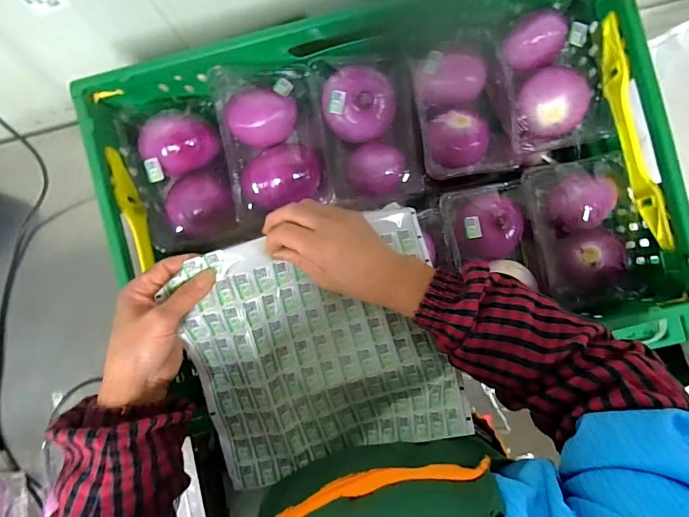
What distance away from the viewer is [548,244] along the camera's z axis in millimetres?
554

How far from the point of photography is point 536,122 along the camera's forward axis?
1.608ft

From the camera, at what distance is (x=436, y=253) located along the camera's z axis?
515mm

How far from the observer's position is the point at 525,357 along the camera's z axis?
1.089ft

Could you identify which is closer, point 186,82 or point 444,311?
point 444,311

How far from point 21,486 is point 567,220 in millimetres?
808

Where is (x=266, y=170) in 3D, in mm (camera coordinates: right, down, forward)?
(-86, -99, 481)

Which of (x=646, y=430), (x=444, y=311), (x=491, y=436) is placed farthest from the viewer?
(x=491, y=436)

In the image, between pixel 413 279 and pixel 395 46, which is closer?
pixel 413 279

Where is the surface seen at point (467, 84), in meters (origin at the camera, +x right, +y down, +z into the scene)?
(0.148, -0.208, 0.497)

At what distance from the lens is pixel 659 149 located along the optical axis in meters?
0.41

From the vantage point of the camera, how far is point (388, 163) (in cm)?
50.7

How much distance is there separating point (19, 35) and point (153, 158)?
0.765 ft

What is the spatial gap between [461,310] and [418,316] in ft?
0.14

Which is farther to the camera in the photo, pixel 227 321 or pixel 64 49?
pixel 64 49

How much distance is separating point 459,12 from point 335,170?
9.47 inches

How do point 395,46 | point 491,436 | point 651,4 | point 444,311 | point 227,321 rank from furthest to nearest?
point 651,4 → point 491,436 → point 395,46 → point 227,321 → point 444,311

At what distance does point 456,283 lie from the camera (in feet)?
1.22

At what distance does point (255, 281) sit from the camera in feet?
1.38

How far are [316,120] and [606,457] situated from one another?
0.46 metres

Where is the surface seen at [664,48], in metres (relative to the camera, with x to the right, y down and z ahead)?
(0.512, -0.335, 0.643)

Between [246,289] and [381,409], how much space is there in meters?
0.19

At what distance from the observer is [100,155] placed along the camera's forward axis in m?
0.47
